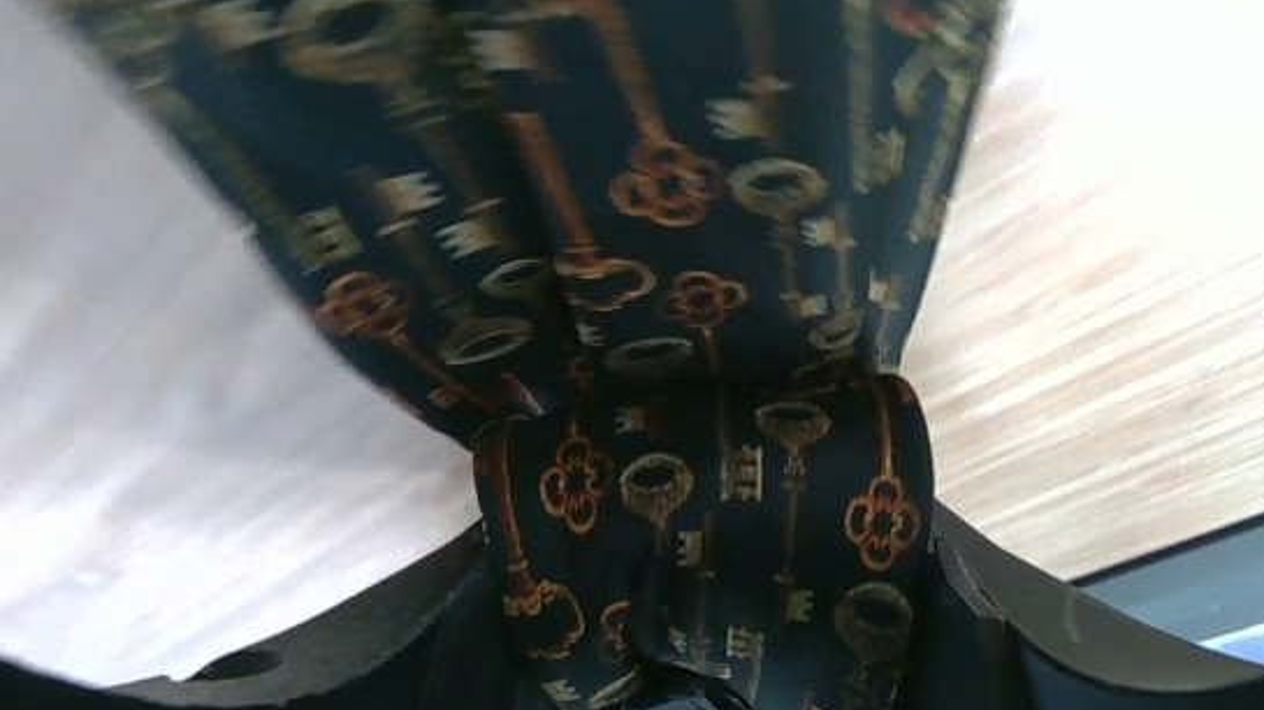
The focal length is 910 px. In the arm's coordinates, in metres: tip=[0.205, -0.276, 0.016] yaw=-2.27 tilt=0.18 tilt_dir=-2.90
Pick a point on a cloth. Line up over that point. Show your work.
Cloth: at (580, 103)
Spot straight below the gripper: (723, 481)
Error right in the picture ≈ -0.012 m
Error up in the picture ≈ 0.080 m
Picture right, in the arm's axes = (cos(yaw), sin(yaw)) = (cos(-2.27), sin(-2.27)) = (-0.644, -0.765)
Picture up, in the arm's axes = (-sin(yaw), cos(yaw)) = (0.765, -0.644)
Move = error right × picture right + error up × picture up = -0.012 × (-0.644, -0.765) + 0.080 × (0.765, -0.644) = (0.069, -0.042) m
Target = tip + move = (0.205, -0.276) + (0.069, -0.042) = (0.274, -0.318) m
Distance to move = √(0.069² + (-0.042)²) = 0.081 m
Lined up before moving (within 0.02 m)? 0.081 ≥ 0.02, so no
